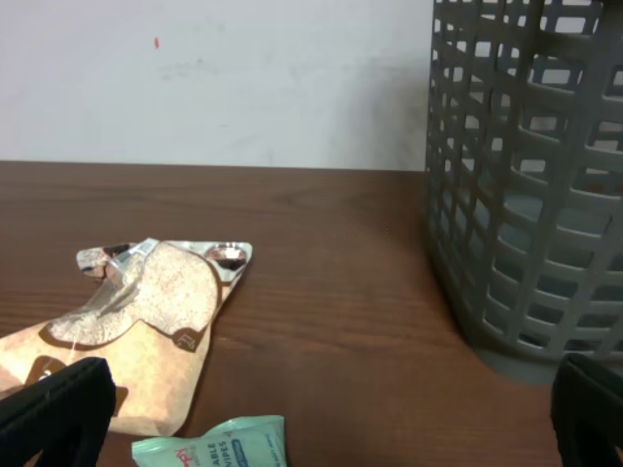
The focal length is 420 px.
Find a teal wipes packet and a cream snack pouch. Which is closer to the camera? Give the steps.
Teal wipes packet: pixel (244, 443), depth ≈ 22.7 cm
Cream snack pouch: pixel (140, 326), depth ≈ 31.0 cm
Compare the depths: 22.7 < 31.0
Closer: teal wipes packet
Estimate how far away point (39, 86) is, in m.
0.564
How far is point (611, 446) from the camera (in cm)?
6.4
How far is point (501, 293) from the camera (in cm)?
28.3
